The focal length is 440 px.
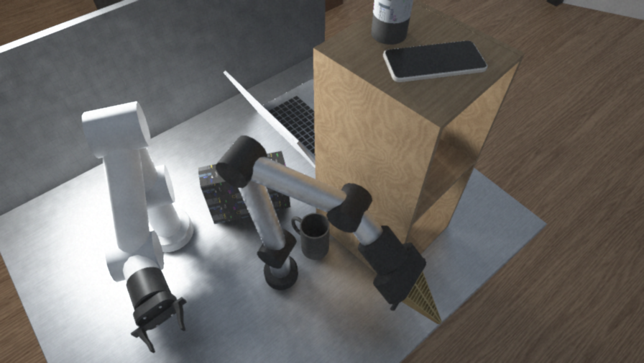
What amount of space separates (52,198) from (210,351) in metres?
0.634

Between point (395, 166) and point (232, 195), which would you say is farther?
point (232, 195)

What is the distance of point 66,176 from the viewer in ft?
4.017

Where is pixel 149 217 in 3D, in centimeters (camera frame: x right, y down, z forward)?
(-39.9, 8.4, 102.3)

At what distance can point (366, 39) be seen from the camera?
29.10 inches

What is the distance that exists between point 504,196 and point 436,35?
623mm

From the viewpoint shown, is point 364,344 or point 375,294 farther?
point 375,294

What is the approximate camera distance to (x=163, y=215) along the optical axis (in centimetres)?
102.5

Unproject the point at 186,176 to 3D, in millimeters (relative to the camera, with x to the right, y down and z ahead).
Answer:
(-382, -15, 1248)

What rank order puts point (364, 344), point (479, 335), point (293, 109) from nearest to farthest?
point (364, 344) < point (293, 109) < point (479, 335)

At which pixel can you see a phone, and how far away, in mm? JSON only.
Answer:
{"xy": [434, 61], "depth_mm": 692}

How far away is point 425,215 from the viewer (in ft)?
3.800

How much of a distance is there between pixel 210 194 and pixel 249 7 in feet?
1.863

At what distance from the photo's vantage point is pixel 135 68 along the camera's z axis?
1.150 m

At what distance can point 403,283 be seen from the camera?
2.606ft

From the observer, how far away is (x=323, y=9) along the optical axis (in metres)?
1.454

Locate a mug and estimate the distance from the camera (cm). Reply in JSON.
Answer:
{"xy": [314, 230], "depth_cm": 110.9}

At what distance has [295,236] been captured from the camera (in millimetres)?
1133

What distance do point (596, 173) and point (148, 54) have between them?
88.57 inches
